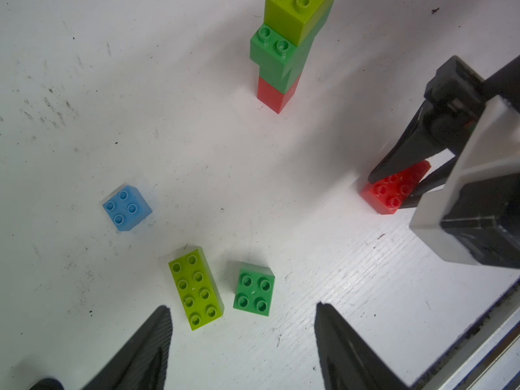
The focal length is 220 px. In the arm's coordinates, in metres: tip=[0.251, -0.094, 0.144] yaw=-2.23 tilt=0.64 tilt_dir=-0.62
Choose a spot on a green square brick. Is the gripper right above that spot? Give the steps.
Green square brick: at (254, 291)
Spot straight below the gripper: (249, 273)
Gap right in the picture ≈ 0.003 m
Gap up in the picture ≈ -0.014 m
Picture right, in the arm's axes = (cos(yaw), sin(yaw)) = (cos(-2.23), sin(-2.23)) = (-0.612, -0.790)
Picture up, in the arm's axes = (-sin(yaw), cos(yaw)) = (0.790, -0.612)
Move = gap right × picture right + gap up × picture up = 0.003 × (-0.612, -0.790) + (-0.014) × (0.790, -0.612) = (-0.013, 0.006) m
Target = tip + move = (0.251, -0.094) + (-0.013, 0.006) = (0.238, -0.088) m
Length of the move = √((-0.013)² + 0.006²) = 0.014 m
Lined up (within 0.02 m)? 0.014 < 0.02, so yes
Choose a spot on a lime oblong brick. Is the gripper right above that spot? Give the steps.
Lime oblong brick: at (196, 288)
Spot straight below the gripper: (249, 273)
Gap right in the picture ≈ -0.052 m
Gap up in the picture ≈ -0.016 m
Picture right, in the arm's axes = (cos(yaw), sin(yaw)) = (cos(-2.23), sin(-2.23)) = (-0.612, -0.790)
Picture up, in the arm's axes = (-sin(yaw), cos(yaw)) = (0.790, -0.612)
Move = gap right × picture right + gap up × picture up = -0.052 × (-0.612, -0.790) + (-0.016) × (0.790, -0.612) = (0.019, 0.051) m
Target = tip + move = (0.251, -0.094) + (0.019, 0.051) = (0.270, -0.043) m
Length of the move = √(0.019² + 0.051²) = 0.054 m
Lined up (within 0.02 m)? 0.054 ≥ 0.02, so no
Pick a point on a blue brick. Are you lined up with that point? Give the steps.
Blue brick: at (126, 207)
Spot straight below the gripper: (249, 273)
Gap right in the picture ≈ -0.125 m
Gap up in the picture ≈ 0.056 m
Picture right, in the arm's axes = (cos(yaw), sin(yaw)) = (cos(-2.23), sin(-2.23)) = (-0.612, -0.790)
Picture up, in the arm's axes = (-sin(yaw), cos(yaw)) = (0.790, -0.612)
Move = gap right × picture right + gap up × picture up = -0.125 × (-0.612, -0.790) + 0.056 × (0.790, -0.612) = (0.121, 0.064) m
Target = tip + move = (0.251, -0.094) + (0.121, 0.064) = (0.372, -0.030) m
Length of the move = √(0.121² + 0.064²) = 0.137 m
Lined up (within 0.02 m)? 0.137 ≥ 0.02, so no
